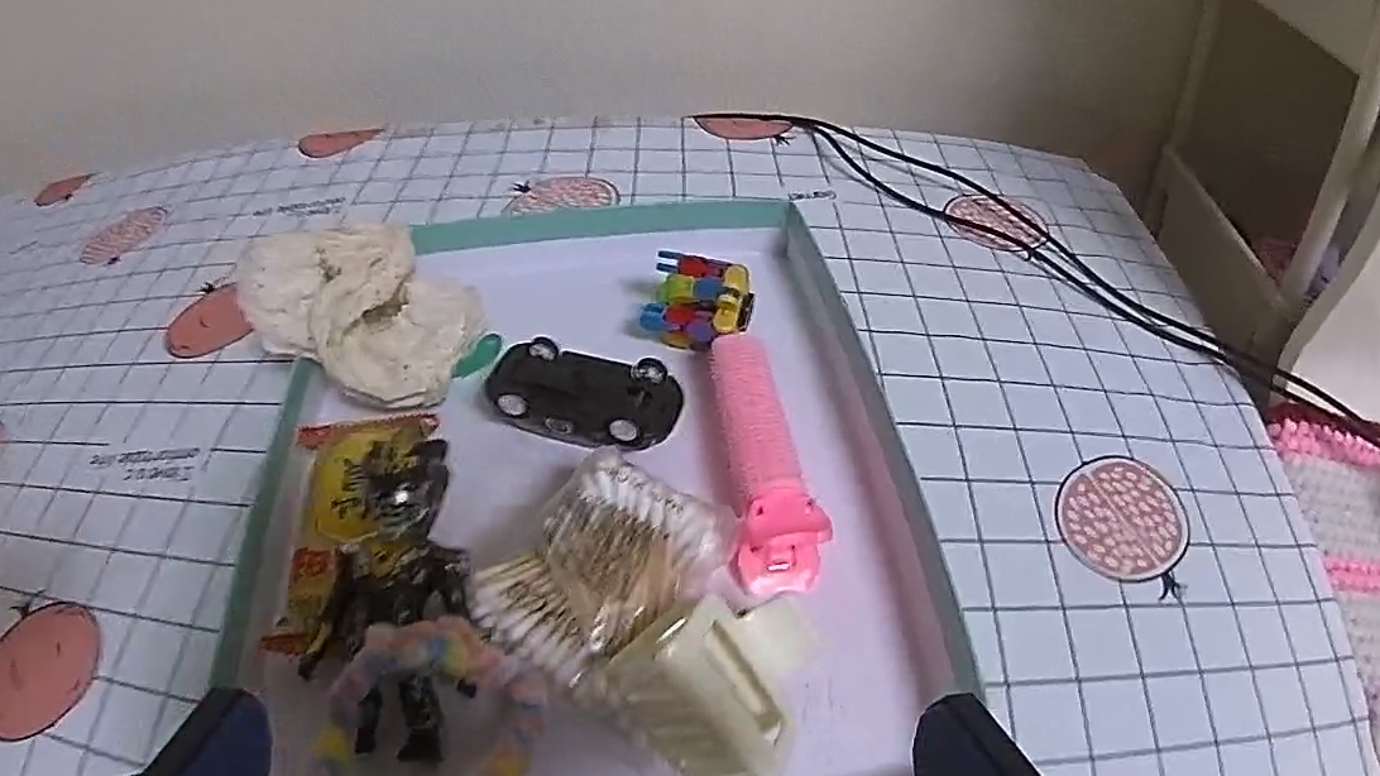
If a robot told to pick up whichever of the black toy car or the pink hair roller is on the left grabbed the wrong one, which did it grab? The pink hair roller.
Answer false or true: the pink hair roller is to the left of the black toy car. False.
